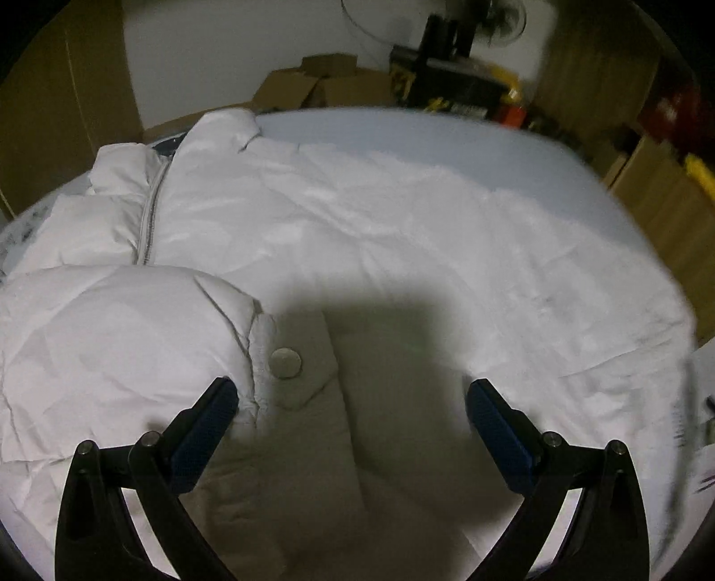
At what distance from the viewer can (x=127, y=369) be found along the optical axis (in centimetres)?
11.6

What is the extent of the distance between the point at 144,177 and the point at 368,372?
0.877 ft

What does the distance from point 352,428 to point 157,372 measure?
10.5 centimetres

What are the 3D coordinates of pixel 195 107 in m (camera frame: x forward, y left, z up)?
(1.088, 0.869, 1.084)

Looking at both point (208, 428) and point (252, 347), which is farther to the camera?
point (252, 347)

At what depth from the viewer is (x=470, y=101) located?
101.0cm

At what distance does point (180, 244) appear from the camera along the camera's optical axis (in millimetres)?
168

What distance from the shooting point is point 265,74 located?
1062 mm

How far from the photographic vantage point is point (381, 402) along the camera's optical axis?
12.5 cm

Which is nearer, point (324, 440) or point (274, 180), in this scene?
point (324, 440)

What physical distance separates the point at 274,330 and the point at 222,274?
54mm

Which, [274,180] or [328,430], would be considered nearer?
[328,430]

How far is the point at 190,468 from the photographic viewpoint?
64mm

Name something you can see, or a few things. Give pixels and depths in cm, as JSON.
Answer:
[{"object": "pale table", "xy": [402, 130], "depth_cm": 32.3}]

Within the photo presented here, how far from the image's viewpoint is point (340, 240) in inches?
6.78

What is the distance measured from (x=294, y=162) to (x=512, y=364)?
22.2 cm

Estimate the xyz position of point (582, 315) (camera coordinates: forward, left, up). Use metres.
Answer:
(0.167, -0.190, -0.012)

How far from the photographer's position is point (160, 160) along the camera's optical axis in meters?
0.212
